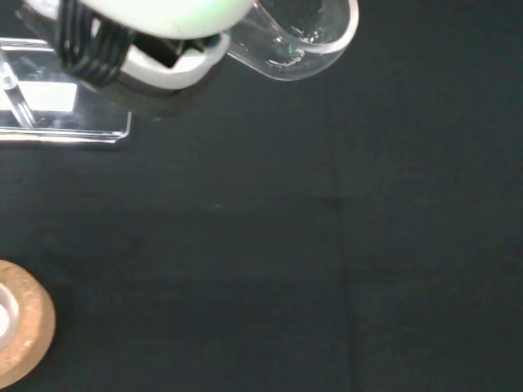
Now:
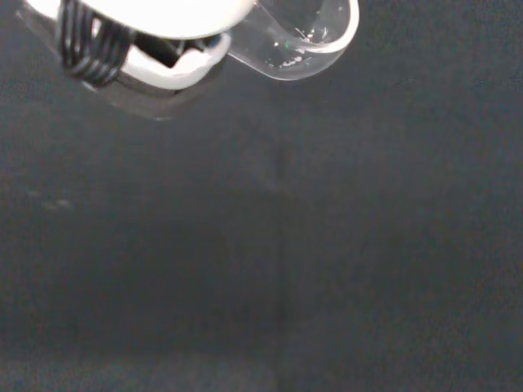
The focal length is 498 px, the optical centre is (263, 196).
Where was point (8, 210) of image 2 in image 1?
[192, 210]
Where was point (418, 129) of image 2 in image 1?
[423, 151]
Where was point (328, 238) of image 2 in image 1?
[372, 218]
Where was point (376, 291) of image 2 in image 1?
[405, 247]
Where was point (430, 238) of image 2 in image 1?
[437, 215]
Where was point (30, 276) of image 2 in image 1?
[207, 244]
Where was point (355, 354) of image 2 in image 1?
[395, 283]
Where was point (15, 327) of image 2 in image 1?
[203, 270]
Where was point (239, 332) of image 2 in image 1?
[324, 271]
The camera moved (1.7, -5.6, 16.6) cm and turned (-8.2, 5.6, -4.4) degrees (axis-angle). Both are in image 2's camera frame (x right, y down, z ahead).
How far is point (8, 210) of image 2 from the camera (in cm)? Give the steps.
In image 1: (192, 210)
Lens distortion: small
Corrected for the turn = (192, 210) rotated by (8.2, -5.6, 4.4) degrees = (143, 130)
Disparity in x = 143 - 8 = 135 px
Pixels from centre = 143 - 263 = -120 px
Depth = (focal length * move right - pixels from centre * move ahead) / disparity = (498 * 1.7 - (-120) * 16.6) / 135 = (846.6 - (-1992)) / 135 = 2838.6 / 135 = 21.0 cm
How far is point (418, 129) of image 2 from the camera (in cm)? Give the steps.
In image 1: (423, 151)
Lens distortion: small
Corrected for the turn = (423, 151) rotated by (8.2, -5.6, 4.4) degrees = (379, 91)
Disparity in x = 379 - 418 = -39 px
Pixels from centre = 379 - 263 = 116 px
Depth = (focal length * move right - pixels from centre * move ahead) / disparity = (498 * 1.7 - 116 * 16.6) / (-39) = (846.6 - 1925.6) / (-39) = -1079 / (-39) = 27.7 cm
